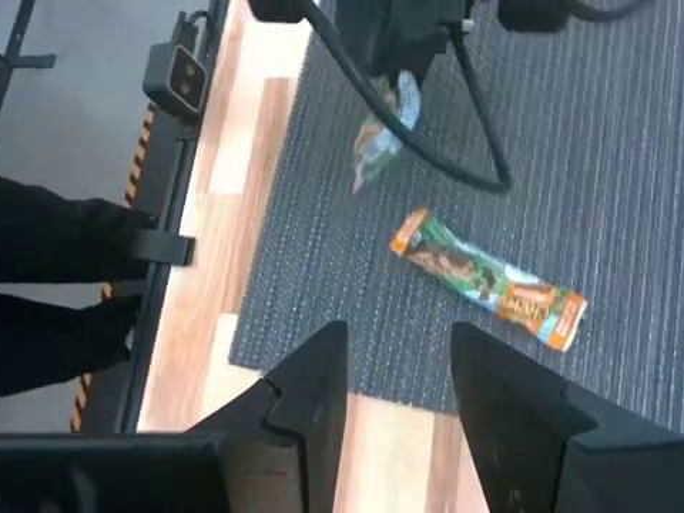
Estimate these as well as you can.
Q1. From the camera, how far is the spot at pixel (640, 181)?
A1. 31.5 centimetres or so.

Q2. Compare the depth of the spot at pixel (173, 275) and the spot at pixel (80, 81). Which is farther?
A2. The spot at pixel (80, 81) is further away.

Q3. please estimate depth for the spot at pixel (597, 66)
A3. Roughly 34.2 centimetres.

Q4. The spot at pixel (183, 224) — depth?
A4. It's roughly 40.7 centimetres from the lens.

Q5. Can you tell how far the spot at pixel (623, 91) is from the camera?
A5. 33.2 centimetres, roughly.

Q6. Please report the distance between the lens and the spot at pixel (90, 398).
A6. 122.6 centimetres.

